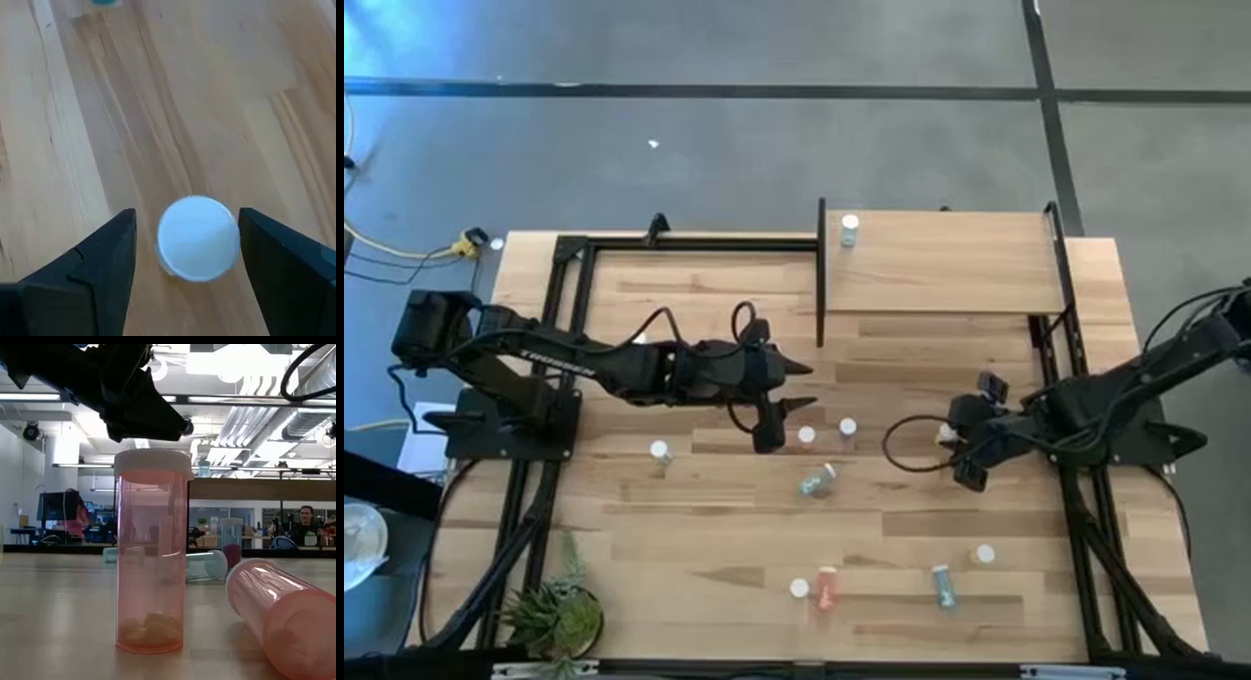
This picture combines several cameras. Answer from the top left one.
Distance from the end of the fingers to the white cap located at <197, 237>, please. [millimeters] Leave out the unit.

16

